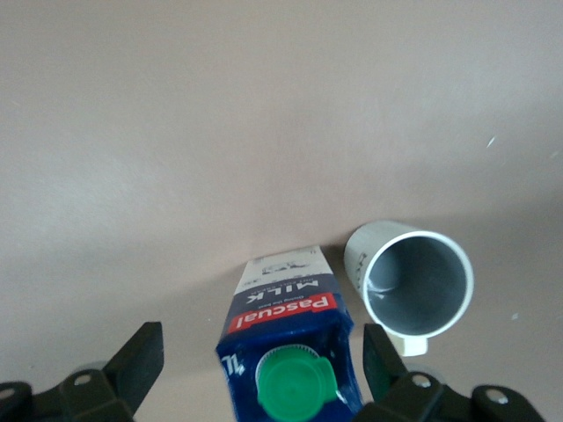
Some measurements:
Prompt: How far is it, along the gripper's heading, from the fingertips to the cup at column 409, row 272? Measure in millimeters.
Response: 177 mm

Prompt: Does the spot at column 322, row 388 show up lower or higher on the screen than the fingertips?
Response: lower

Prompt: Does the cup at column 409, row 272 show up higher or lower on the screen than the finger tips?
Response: higher

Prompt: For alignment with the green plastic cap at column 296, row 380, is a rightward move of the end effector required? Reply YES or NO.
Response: YES

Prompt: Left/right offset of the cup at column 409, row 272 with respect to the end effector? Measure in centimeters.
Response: right by 13.6 cm

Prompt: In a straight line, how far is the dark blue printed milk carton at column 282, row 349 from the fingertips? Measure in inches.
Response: 0.5 in

